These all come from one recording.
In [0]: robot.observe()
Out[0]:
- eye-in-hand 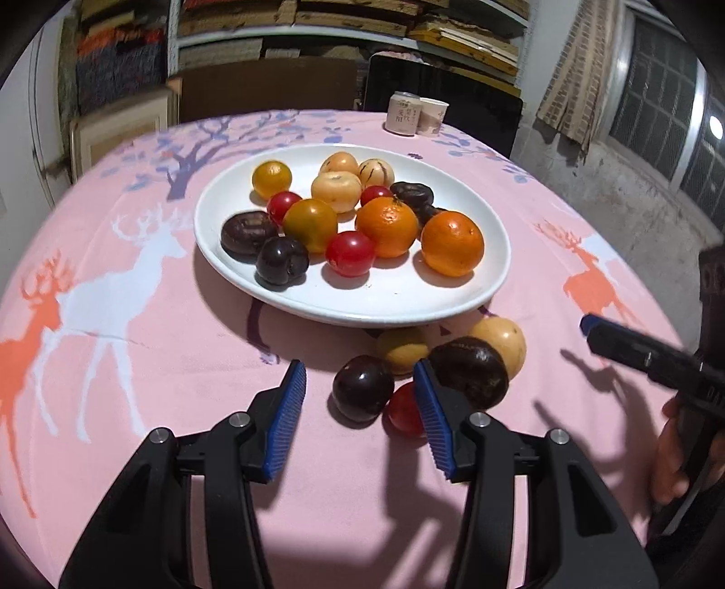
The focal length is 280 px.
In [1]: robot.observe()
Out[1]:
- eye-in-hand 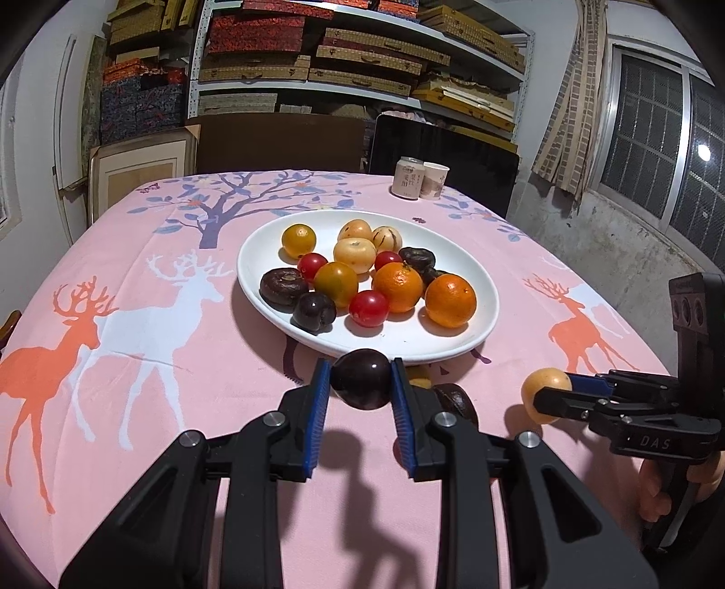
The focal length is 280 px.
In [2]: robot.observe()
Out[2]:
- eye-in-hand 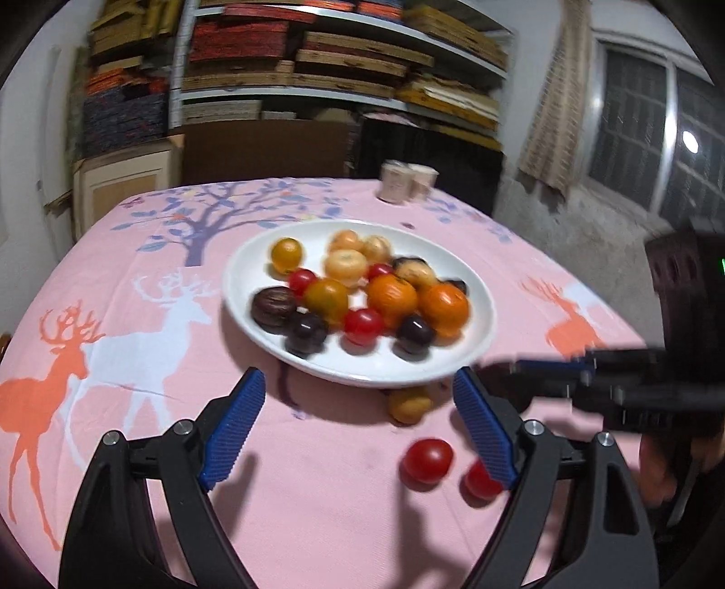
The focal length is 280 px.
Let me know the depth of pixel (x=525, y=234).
152.4 cm
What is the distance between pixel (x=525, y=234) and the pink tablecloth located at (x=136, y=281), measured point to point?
188.1 cm
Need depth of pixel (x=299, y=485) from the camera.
13.0 cm
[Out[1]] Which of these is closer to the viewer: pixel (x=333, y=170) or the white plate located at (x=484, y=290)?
The white plate located at (x=484, y=290)
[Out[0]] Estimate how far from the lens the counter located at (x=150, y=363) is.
12.8 cm
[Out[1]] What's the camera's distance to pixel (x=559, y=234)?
132.3 cm
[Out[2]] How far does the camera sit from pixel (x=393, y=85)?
117.8 cm
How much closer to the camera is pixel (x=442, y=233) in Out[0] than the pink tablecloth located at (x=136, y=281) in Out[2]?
5.9 cm
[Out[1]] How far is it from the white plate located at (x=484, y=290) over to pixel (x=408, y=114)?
140.9 cm
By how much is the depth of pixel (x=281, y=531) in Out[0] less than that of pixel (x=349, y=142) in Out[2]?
116.8 cm
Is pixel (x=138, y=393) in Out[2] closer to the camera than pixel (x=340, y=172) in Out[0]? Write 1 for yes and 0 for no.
1
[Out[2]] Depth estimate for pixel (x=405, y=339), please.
20.8 cm
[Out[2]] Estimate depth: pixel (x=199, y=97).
88.9 cm
